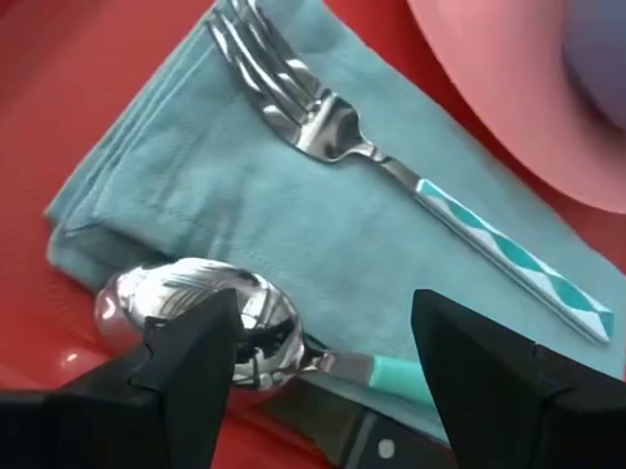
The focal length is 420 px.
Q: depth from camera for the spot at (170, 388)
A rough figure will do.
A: 6 cm.
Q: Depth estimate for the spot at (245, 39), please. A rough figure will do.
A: 14 cm.
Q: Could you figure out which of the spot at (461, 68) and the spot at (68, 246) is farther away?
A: The spot at (461, 68).
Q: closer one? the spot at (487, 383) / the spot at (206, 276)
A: The spot at (487, 383).
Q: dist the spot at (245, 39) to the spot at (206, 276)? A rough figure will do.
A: 8 cm.
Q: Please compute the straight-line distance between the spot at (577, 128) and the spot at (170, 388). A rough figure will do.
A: 22 cm.
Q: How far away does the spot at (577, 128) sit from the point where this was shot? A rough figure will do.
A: 21 cm.
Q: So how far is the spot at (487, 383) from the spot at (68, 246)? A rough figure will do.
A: 10 cm.
